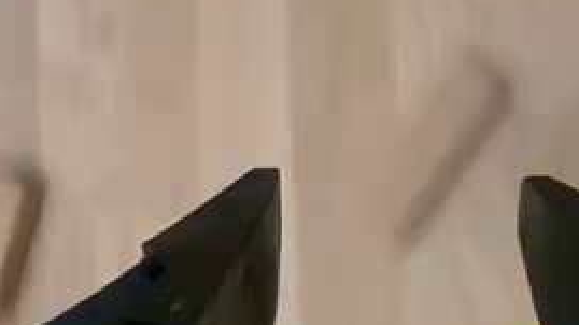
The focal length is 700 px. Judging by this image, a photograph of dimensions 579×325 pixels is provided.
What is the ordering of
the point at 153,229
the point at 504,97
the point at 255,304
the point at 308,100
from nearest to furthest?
the point at 255,304 → the point at 504,97 → the point at 308,100 → the point at 153,229

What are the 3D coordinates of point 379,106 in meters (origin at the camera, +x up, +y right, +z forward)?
(0.024, 0.038, 0.287)

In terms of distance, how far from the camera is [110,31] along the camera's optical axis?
1.130ft

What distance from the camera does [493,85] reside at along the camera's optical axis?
26.6 cm

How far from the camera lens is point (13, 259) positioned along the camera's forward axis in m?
0.374

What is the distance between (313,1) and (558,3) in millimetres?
102

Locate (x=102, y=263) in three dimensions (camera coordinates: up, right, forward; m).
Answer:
(-0.048, -0.090, 0.355)

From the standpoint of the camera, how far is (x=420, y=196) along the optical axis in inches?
11.11

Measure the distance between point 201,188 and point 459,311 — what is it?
127mm

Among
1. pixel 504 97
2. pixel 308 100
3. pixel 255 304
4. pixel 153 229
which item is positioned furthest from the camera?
pixel 153 229

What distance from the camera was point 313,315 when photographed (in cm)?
30.7

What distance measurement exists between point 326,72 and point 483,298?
0.112 meters

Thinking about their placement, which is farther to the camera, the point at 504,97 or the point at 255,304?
the point at 504,97

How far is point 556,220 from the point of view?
0.091 meters

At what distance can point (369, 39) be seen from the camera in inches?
11.30

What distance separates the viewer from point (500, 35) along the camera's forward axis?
10.37 inches

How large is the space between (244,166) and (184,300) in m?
0.248

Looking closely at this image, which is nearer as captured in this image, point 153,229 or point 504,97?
point 504,97

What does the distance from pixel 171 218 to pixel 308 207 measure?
0.233 feet

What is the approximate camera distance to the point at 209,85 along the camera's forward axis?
1.057ft

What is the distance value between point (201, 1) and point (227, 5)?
0.014 meters

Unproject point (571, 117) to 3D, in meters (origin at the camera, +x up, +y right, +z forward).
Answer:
(0.017, 0.106, 0.254)
